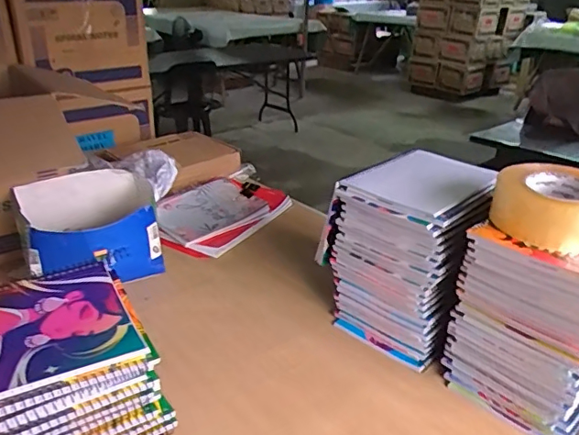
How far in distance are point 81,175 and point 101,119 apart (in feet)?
2.051

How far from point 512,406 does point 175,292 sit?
54.2 centimetres

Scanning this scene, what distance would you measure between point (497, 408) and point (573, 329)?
16.7 centimetres

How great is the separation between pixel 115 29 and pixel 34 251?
0.968 m

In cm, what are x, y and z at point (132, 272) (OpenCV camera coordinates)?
(-28.1, 9.8, 90.3)

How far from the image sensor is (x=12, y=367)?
1.257 feet

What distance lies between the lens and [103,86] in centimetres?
154.9

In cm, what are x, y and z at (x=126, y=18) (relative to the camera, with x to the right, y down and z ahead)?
(-50.6, -61.7, 156.8)

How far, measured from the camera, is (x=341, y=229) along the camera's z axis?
2.474 feet

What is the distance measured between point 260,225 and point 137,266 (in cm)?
31.3

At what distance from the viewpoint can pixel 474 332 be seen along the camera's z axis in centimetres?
65.8

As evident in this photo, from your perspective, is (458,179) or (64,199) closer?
(458,179)

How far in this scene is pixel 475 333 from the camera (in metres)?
0.657

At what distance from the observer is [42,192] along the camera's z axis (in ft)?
3.098

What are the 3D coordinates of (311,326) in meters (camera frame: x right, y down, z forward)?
(0.036, 0.175, 0.825)

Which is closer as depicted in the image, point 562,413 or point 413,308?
point 562,413

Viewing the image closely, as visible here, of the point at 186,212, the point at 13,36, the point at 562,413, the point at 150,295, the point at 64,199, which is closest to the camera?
the point at 562,413

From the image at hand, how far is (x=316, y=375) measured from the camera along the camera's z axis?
699mm

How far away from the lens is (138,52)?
1606mm

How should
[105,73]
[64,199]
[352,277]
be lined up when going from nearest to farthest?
1. [352,277]
2. [64,199]
3. [105,73]

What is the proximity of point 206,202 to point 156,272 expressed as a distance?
0.265 metres

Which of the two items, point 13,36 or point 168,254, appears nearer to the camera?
point 168,254

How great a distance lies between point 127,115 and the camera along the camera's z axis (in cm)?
158.9
